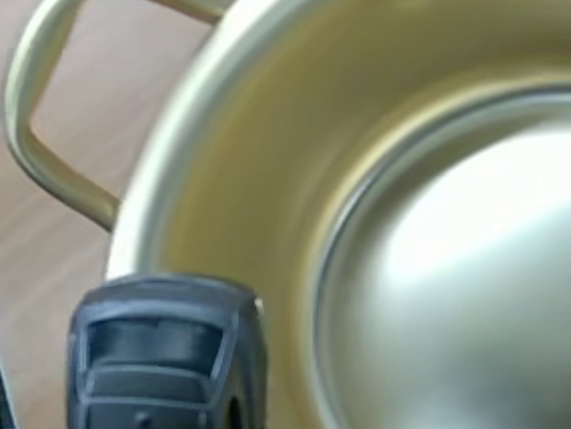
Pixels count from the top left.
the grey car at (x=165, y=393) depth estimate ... 3.9 in.
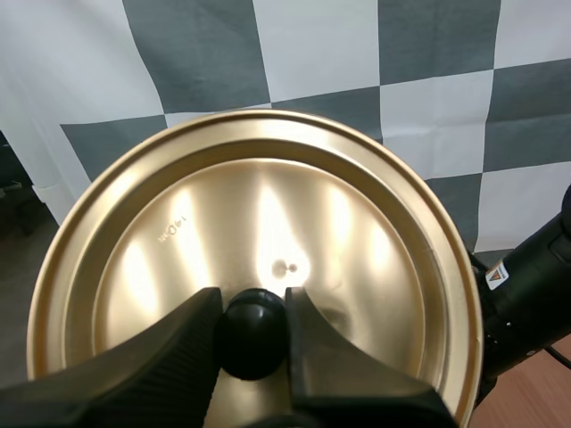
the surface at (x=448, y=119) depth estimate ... 20.2 in.
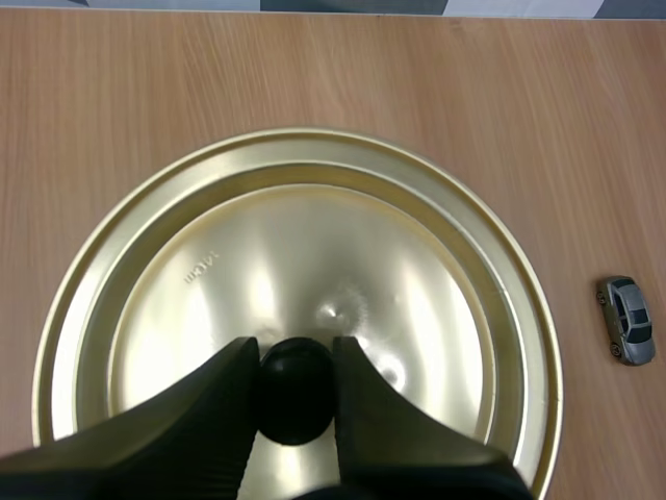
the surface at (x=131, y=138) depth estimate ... 11.1 in.
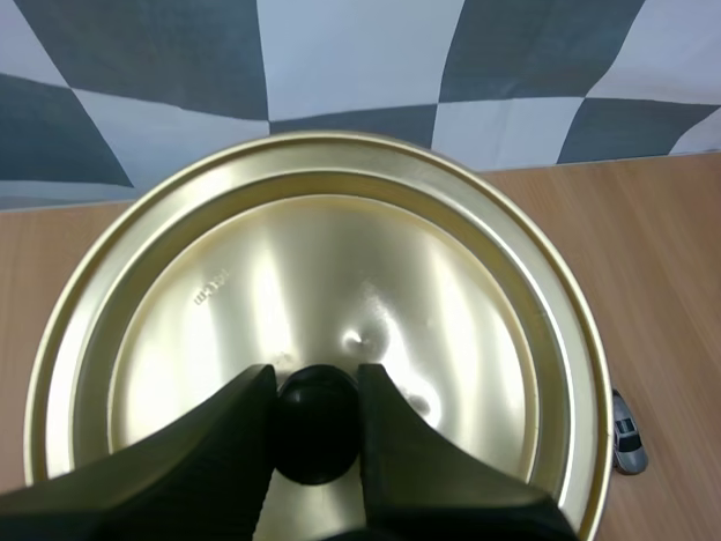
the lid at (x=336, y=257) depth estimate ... 6.2 in.
